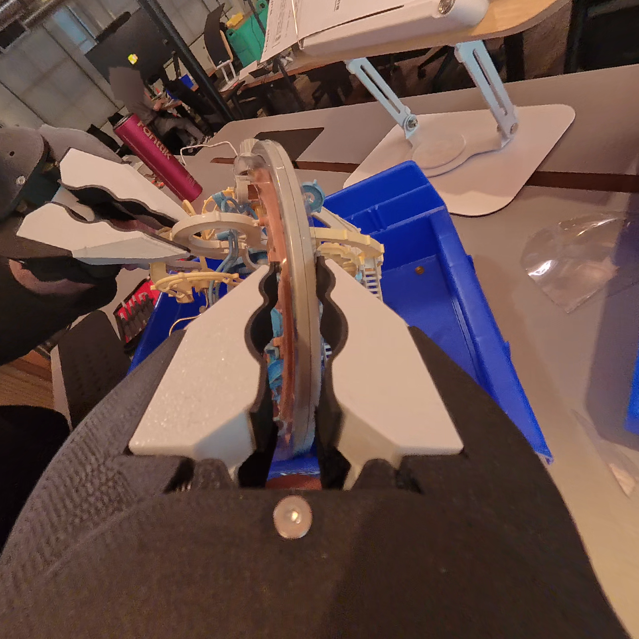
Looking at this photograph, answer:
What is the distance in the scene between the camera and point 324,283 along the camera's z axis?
122 millimetres

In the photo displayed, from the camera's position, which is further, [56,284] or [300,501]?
[56,284]

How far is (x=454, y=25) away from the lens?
21.1cm

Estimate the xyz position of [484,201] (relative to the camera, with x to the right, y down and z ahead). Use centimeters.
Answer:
(16.4, -12.0, 32.6)

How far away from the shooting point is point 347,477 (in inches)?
7.16

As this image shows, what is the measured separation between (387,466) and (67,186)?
231 mm

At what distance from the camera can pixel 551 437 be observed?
21.5 cm

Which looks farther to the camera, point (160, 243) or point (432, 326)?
point (432, 326)

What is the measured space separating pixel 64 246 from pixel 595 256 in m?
0.364

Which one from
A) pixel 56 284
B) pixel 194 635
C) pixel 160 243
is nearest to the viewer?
pixel 194 635

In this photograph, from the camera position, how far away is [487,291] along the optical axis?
0.281m

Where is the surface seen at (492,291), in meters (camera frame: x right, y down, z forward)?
(0.143, -0.025, 0.279)

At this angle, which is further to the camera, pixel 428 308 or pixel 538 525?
pixel 428 308

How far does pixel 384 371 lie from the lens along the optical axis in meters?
0.082

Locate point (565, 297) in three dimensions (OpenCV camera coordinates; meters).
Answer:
(0.181, -0.018, 0.252)

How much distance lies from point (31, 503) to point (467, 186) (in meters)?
0.399

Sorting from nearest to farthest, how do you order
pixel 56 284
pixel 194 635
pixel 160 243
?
pixel 194 635
pixel 160 243
pixel 56 284

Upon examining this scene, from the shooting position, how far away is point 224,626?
4.2 centimetres

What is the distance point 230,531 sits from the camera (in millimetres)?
50

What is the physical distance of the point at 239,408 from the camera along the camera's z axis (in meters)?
0.071

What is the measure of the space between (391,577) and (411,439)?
2.5 cm

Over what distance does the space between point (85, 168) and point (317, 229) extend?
6.00 inches
